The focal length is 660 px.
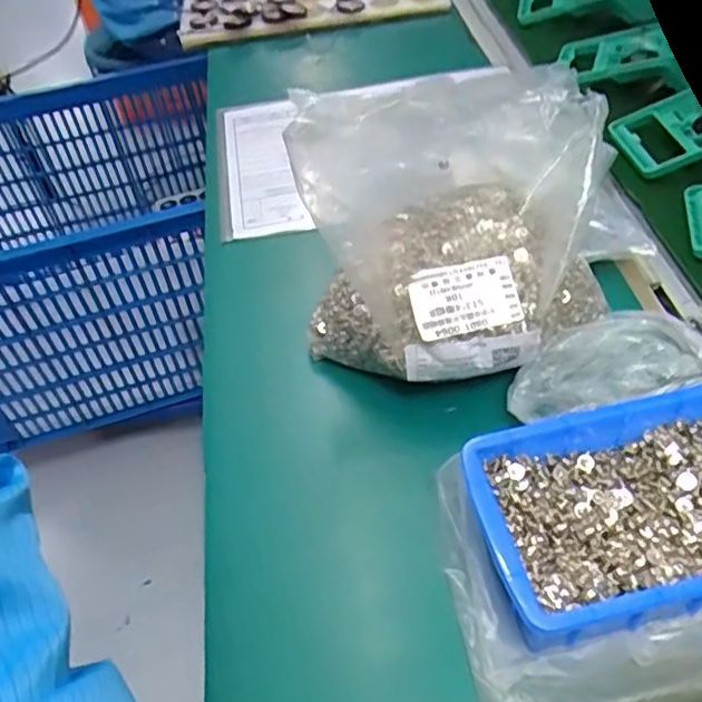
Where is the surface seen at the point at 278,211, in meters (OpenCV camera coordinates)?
(-0.061, -0.117, 0.553)

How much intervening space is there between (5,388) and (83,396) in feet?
0.381

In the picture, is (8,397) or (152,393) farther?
(152,393)

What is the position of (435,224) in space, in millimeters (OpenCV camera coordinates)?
(56, -84, 436)

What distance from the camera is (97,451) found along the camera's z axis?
4.127ft

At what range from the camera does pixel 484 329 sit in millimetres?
368

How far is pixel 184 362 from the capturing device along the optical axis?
1.102 metres

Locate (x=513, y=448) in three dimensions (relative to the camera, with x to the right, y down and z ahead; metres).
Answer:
(0.083, 0.050, 0.336)

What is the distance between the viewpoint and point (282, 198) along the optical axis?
56.3 cm

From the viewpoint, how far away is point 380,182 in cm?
39.4

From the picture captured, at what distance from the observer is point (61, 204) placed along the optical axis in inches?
51.44

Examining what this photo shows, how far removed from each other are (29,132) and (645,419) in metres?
1.126

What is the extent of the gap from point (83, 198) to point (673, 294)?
1142 millimetres

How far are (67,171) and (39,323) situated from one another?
39.6cm

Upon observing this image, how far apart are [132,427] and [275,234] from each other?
81.8 centimetres

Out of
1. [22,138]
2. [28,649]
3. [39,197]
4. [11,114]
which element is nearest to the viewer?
[28,649]

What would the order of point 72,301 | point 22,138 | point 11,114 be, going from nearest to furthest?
1. point 72,301
2. point 11,114
3. point 22,138

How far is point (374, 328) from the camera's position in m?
0.396

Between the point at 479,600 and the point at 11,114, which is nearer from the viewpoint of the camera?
the point at 479,600

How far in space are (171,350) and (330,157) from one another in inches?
30.19

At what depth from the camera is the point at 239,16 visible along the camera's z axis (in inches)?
30.94

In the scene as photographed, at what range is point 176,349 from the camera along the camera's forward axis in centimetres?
107.2

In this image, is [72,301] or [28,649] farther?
[72,301]
